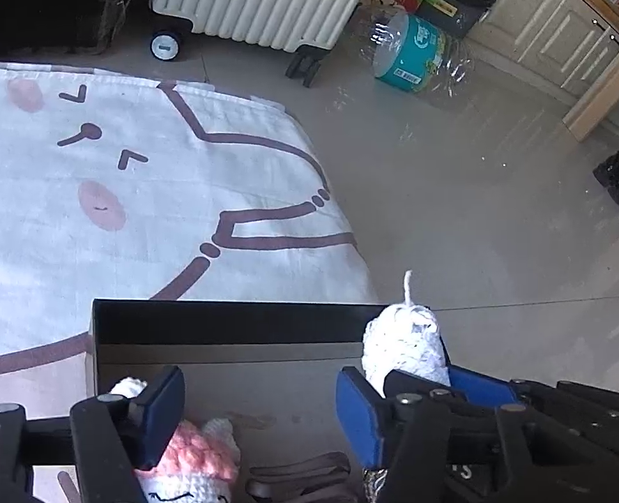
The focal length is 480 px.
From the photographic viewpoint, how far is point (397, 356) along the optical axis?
233mm

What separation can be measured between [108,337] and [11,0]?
0.591 meters

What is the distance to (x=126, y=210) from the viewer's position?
31.6 cm

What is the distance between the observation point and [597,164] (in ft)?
5.164

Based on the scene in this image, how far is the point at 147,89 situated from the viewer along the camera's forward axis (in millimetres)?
389

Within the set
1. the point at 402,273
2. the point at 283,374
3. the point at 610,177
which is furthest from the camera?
the point at 610,177

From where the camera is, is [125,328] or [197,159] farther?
[197,159]

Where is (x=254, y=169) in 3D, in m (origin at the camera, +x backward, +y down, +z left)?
(-0.401, -0.070, 0.046)

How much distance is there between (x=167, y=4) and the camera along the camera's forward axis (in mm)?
678

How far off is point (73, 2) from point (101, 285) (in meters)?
0.529

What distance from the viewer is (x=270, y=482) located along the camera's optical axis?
20.2 centimetres

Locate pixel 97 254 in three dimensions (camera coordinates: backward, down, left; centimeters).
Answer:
(-28.4, 0.1, 13.5)

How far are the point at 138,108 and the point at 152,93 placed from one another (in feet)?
0.073

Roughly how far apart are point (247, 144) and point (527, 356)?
56.7 centimetres

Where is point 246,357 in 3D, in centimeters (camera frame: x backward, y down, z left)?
(-27.8, 6.3, 3.7)

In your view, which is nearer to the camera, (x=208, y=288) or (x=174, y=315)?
(x=174, y=315)

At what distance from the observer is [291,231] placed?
1.227ft

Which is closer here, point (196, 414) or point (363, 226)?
point (196, 414)

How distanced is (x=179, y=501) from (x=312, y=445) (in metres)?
0.121

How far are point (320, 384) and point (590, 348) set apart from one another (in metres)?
0.764

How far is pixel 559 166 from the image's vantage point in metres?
1.312

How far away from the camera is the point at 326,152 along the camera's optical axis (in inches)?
30.29

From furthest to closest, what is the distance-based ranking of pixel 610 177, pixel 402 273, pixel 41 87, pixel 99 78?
1. pixel 610 177
2. pixel 402 273
3. pixel 99 78
4. pixel 41 87
